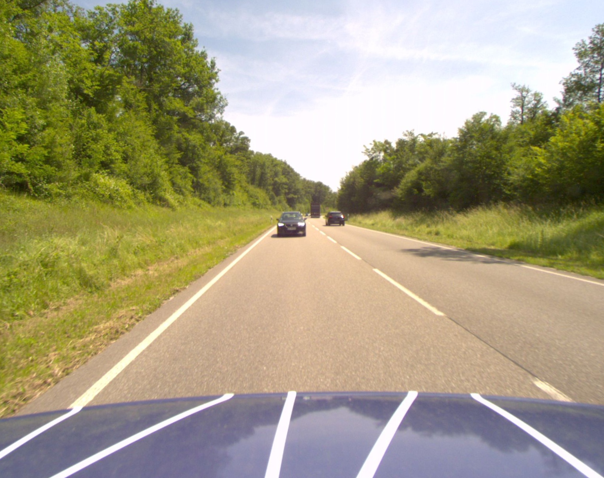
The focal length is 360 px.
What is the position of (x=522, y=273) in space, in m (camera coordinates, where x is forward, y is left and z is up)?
(9.12, -5.45, -0.83)

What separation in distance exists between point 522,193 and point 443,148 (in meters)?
10.7

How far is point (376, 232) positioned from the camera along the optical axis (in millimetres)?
25265

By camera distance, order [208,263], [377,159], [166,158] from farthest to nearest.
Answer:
1. [377,159]
2. [166,158]
3. [208,263]

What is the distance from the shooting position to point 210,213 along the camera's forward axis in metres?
36.4

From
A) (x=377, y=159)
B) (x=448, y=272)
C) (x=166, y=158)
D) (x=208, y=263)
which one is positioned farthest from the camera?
(x=377, y=159)

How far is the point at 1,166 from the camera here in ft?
39.7

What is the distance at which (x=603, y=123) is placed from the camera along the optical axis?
16.2 metres

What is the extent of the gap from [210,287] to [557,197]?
19249 mm

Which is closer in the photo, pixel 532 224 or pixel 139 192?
pixel 532 224

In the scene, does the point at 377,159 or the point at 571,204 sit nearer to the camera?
the point at 571,204

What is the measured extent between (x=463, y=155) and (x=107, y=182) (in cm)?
2369

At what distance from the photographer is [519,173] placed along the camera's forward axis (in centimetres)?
2100

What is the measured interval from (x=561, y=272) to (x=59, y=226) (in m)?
15.2

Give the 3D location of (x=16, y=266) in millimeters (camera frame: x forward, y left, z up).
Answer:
(7781, 6324, -599)

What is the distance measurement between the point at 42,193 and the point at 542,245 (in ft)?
65.2

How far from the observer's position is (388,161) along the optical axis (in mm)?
56367

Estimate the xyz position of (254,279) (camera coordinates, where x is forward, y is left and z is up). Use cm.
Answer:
(885, 120, -99)

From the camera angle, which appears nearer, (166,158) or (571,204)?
(571,204)

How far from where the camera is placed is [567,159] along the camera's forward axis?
18949mm

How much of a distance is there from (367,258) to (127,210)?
13.9 metres

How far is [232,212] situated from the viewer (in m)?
45.9

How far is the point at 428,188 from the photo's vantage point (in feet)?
116
